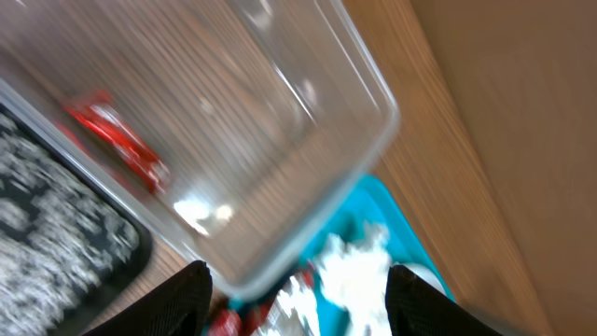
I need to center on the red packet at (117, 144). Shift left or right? left
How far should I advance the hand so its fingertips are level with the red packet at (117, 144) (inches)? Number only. 5.1
